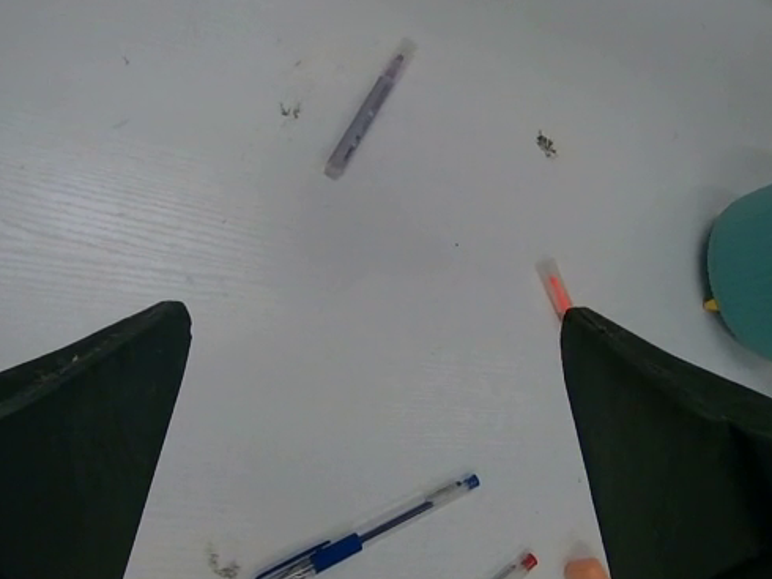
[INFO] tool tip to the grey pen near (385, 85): 31 centimetres
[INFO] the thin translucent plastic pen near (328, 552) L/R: left
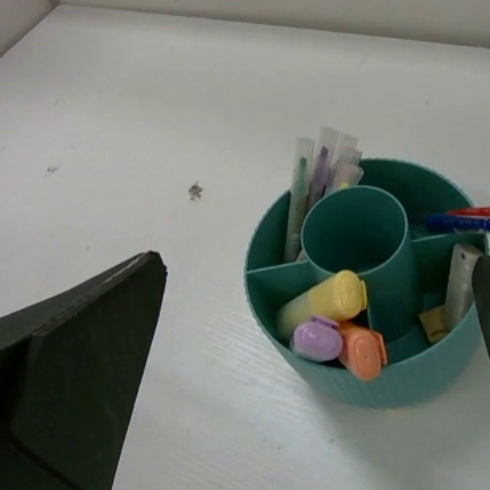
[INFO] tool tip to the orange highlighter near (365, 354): 12 centimetres
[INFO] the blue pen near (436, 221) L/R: right
